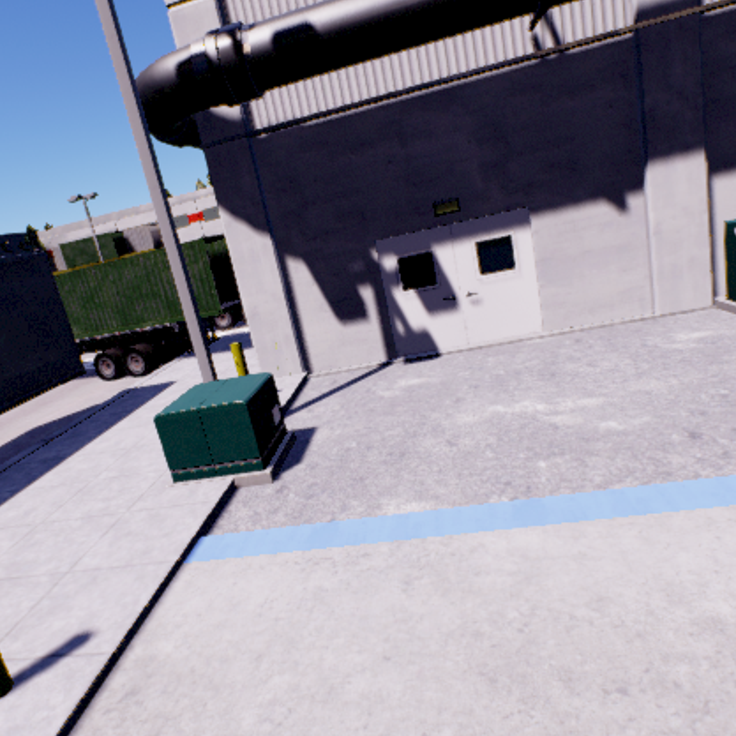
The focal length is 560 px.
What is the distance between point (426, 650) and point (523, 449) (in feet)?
11.2

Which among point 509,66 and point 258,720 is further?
point 509,66

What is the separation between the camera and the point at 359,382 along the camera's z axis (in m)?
11.1

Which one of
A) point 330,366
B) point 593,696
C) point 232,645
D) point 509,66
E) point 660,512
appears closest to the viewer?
point 593,696

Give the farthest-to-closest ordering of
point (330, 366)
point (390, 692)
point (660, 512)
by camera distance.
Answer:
point (330, 366) > point (660, 512) > point (390, 692)

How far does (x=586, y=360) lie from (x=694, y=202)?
3.82 meters

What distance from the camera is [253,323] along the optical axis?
12.0 meters

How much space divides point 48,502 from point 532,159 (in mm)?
10113

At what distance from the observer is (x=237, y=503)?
6.81m

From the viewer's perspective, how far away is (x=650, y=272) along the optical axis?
11281mm

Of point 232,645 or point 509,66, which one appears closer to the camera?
point 232,645

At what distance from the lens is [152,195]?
805cm

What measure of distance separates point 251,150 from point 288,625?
370 inches

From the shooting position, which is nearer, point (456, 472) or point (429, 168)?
point (456, 472)

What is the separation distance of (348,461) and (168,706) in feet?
13.1

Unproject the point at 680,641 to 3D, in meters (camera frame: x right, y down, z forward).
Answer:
(1.92, 1.71, 3.65)

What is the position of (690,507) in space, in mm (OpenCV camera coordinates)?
(2716, 1193, 5022)

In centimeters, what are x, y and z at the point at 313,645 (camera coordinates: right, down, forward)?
(-42, 207, 413)

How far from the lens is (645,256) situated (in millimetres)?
11272

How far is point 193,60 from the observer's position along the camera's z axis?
31.0ft

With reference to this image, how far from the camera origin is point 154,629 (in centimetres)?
463

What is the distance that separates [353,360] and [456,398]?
3656 mm

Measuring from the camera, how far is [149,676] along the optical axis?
4.08m
